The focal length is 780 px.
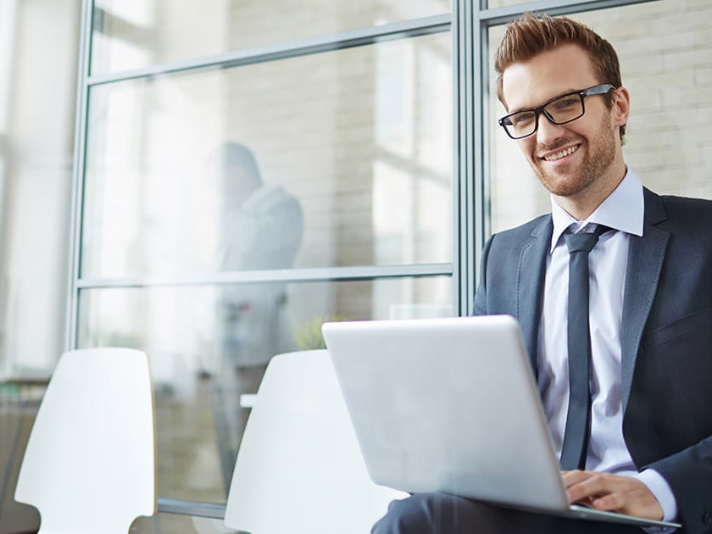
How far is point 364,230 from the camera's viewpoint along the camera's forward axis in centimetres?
216

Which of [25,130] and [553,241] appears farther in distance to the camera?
[25,130]

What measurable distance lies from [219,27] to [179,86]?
225mm

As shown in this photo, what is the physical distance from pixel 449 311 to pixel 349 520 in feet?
2.00

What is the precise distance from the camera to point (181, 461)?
2.35 metres

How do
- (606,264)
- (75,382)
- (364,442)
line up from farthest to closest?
(75,382) → (606,264) → (364,442)

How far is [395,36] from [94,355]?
1194 mm

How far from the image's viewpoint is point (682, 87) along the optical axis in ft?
5.91

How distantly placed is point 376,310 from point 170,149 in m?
0.90

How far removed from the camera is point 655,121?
5.90 ft

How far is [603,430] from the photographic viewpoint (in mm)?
1316

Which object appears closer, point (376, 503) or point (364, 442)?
point (364, 442)

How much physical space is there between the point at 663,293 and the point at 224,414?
1.40 meters

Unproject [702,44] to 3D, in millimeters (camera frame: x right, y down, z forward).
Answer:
(792, -509, 1804)

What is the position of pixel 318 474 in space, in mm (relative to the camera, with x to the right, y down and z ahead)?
(-83, 453, 1714)

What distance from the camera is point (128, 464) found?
187 centimetres

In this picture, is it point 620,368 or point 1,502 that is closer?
point 620,368

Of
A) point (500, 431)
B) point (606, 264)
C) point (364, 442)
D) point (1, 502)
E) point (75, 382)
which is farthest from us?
point (1, 502)

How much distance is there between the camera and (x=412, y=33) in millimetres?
2164

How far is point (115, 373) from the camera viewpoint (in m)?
1.99

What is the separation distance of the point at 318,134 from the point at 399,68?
297 mm

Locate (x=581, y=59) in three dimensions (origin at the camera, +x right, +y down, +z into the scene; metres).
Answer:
(0.42, -0.38, 1.46)

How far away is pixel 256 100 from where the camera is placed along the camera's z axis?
2378mm
